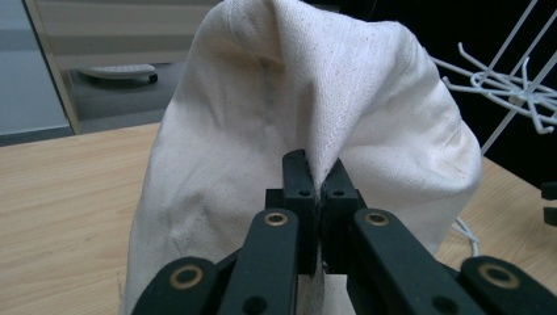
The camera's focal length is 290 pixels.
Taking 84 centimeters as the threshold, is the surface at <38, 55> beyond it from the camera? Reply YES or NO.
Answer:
YES
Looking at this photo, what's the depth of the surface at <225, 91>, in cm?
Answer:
16.0 centimeters
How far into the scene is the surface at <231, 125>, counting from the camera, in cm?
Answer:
16.1 centimeters
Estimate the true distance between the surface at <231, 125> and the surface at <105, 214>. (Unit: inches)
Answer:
10.3 inches
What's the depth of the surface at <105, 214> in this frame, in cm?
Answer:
33.4 centimeters
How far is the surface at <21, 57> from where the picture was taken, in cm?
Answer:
108.7 centimeters
